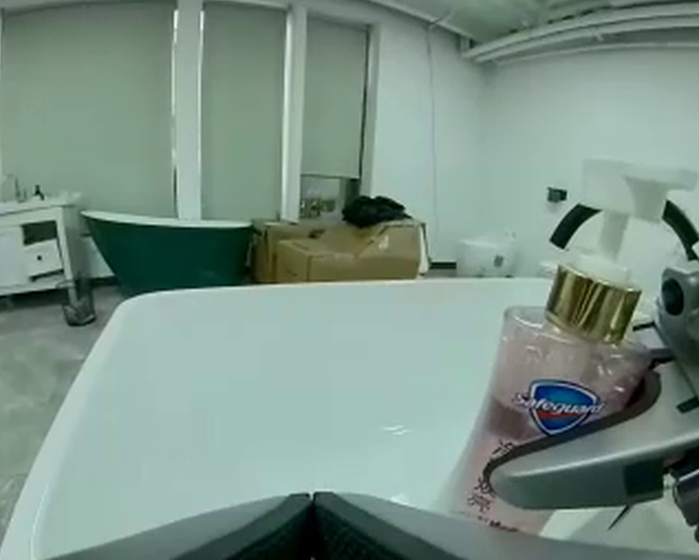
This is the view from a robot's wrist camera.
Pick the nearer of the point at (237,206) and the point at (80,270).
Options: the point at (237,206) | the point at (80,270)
the point at (80,270)
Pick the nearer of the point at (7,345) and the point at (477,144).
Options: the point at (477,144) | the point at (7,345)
the point at (7,345)
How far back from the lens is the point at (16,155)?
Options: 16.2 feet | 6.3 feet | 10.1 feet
6.3 feet
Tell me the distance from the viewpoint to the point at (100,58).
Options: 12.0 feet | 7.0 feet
7.0 feet
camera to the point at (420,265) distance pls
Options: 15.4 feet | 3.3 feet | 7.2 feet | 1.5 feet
7.2 feet
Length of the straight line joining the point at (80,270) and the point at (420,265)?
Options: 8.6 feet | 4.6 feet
8.6 feet
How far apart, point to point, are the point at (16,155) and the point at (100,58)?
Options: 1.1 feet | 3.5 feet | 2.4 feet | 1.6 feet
3.5 feet
